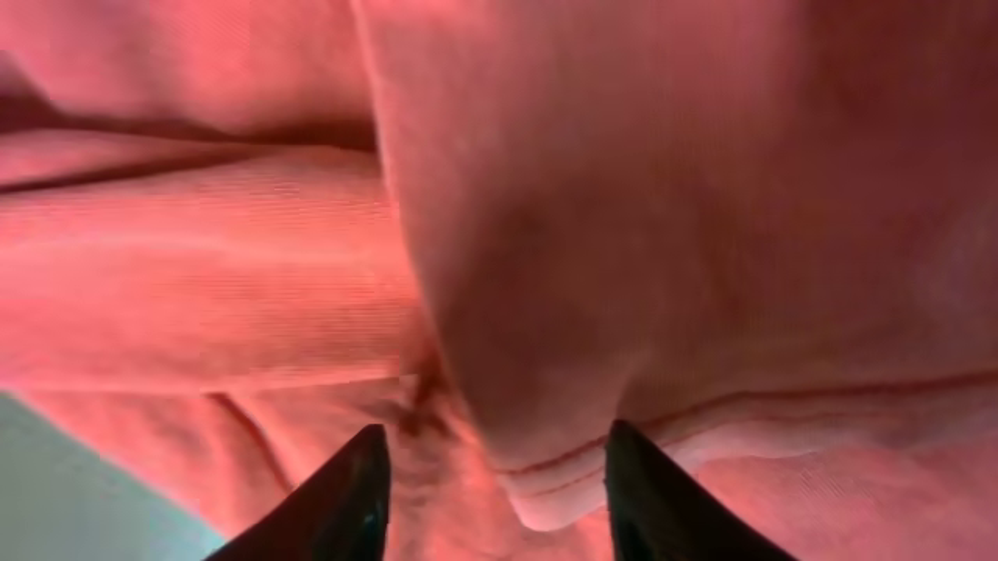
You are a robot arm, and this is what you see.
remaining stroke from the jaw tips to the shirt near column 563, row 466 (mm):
14
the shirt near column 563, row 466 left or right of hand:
right
